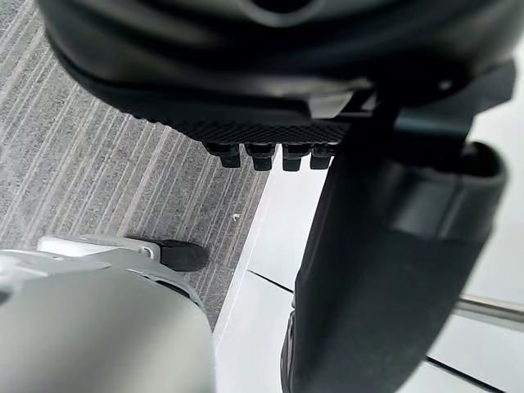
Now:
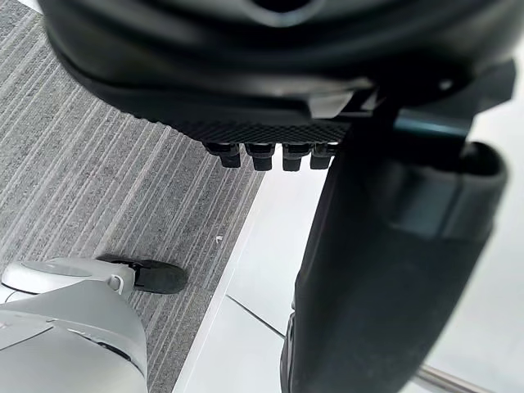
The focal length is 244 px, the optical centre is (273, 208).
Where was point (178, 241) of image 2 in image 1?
[196, 220]
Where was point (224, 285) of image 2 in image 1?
[245, 260]
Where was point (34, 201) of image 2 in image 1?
[54, 187]
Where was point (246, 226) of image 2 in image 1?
[262, 202]
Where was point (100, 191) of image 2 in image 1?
[116, 174]
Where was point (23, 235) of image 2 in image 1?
[47, 221]
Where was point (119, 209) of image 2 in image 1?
[136, 191]
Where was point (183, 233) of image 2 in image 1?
[201, 212]
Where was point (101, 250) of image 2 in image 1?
[123, 231]
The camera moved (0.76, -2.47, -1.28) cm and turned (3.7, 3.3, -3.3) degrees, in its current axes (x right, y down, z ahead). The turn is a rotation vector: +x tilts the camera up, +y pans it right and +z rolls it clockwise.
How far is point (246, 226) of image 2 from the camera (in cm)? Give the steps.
Match in image 1: (262, 202)
Lens distortion: small
Without the rotation = (262, 202) rotated by (-3.7, -3.3, 3.3) degrees = (248, 217)
Shift in y = 217 - 226 = -9 px, too small to triangulate
Estimated depth ≈ 65.1 cm
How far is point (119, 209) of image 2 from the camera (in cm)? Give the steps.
Match in image 1: (136, 191)
Lens distortion: small
Without the rotation = (136, 191) rotated by (-3.7, -3.3, 3.3) degrees = (118, 198)
Shift in y = 198 - 209 = -11 px
Pixels from centre = 198 - 208 = -10 px
Depth = (focal length × move down - pixels from centre × move ahead) / shift = (244 × (-2.47) - (-10) × (-1.28)) / (-11) = (-602.68 - 12.8) / (-11) = -615.48 / (-11) = 56.0 cm
